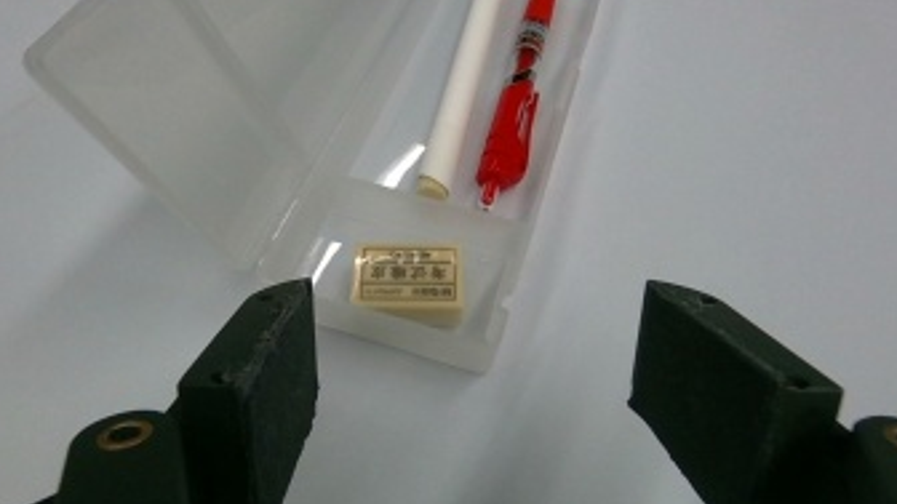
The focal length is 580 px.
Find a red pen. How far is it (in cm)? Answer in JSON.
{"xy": [503, 164], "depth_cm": 19.9}
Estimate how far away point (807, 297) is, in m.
0.183
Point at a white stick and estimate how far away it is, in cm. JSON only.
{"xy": [449, 132], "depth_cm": 20.5}
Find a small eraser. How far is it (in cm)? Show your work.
Pixel: (404, 276)
Endpoints: (353, 280), (460, 286)
Span in the image = sqrt((460 - 353)**2 + (286 - 280)**2) = 107 px
Real span ~ 3.1 cm
Depth = focal length * real span / span in the image = 580 * 3.1 / 107 = 16.8 cm
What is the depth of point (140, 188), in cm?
20.8
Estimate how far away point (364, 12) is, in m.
0.259
